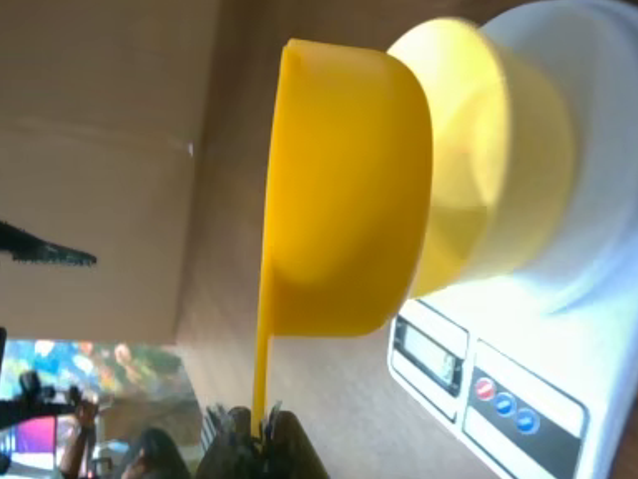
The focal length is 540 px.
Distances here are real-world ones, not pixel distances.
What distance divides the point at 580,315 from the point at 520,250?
0.132 feet

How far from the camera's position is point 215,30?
3.101 feet

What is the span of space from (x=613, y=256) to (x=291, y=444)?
175 mm

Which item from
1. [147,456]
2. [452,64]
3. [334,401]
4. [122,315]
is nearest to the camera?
[452,64]

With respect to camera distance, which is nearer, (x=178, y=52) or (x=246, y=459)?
(x=246, y=459)

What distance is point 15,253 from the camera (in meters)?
0.327

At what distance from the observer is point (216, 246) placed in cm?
82.8

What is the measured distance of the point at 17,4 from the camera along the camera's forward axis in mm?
821

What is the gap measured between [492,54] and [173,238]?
884 mm

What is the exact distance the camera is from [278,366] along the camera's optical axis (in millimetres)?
571

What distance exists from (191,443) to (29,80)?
1925 millimetres

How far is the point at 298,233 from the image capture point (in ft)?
0.322

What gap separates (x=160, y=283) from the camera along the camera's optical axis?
102.1cm

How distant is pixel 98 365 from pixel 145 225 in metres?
1.789

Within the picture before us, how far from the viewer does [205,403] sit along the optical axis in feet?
2.682

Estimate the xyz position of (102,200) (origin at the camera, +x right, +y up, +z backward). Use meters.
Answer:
(-0.392, 0.071, -0.942)

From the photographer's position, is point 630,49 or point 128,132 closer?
point 630,49

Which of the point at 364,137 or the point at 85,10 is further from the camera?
the point at 85,10

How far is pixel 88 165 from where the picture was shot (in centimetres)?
91.9

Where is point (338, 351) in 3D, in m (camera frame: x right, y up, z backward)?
(0.015, -0.094, -0.459)

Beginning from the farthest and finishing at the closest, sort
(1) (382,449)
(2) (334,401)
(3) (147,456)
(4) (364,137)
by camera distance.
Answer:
(3) (147,456)
(2) (334,401)
(1) (382,449)
(4) (364,137)

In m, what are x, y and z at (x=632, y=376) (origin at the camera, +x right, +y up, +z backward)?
(0.119, -0.052, -0.217)
